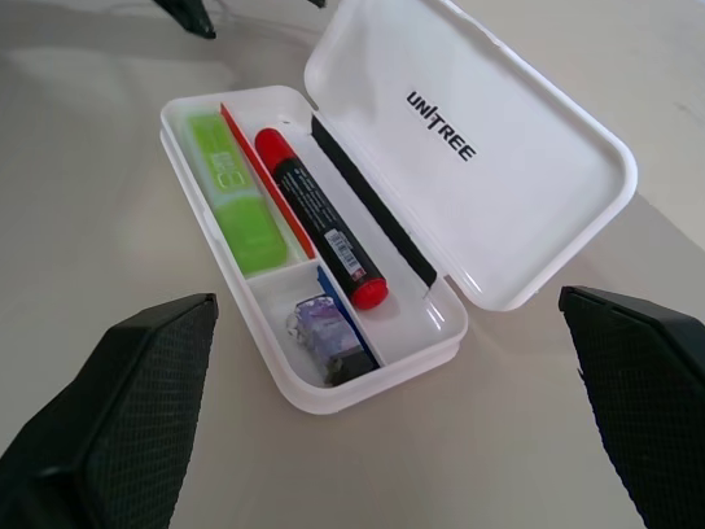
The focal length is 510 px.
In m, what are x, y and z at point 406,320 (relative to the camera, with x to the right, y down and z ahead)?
(0.026, 0.027, 0.252)

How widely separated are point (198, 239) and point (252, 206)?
35mm

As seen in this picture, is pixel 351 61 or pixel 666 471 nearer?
pixel 666 471

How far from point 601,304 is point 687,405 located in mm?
26

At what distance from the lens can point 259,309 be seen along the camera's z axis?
22.3 centimetres

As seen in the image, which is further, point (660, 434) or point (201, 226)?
point (201, 226)

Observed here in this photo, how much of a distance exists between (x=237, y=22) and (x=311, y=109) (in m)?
0.134

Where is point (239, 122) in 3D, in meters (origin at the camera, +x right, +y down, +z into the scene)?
(-0.071, -0.090, 0.323)

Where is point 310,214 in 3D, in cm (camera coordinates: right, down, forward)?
(-2.2, -2.6, 26.7)

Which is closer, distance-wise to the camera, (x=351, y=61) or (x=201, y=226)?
(x=201, y=226)

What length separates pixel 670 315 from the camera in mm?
76

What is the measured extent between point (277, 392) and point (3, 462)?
170 mm

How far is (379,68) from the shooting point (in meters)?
0.299

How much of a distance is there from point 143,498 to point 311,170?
260 mm

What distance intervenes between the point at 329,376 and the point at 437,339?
60 mm

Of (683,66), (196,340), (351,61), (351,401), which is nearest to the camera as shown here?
(196,340)

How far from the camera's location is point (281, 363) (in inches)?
8.11

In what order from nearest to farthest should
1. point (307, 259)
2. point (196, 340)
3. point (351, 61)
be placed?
point (196, 340), point (307, 259), point (351, 61)

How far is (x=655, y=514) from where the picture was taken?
0.071 meters

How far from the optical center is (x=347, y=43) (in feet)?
1.040

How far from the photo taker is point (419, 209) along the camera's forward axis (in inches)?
11.15

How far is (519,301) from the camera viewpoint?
0.792ft

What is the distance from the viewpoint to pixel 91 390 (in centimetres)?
6.3
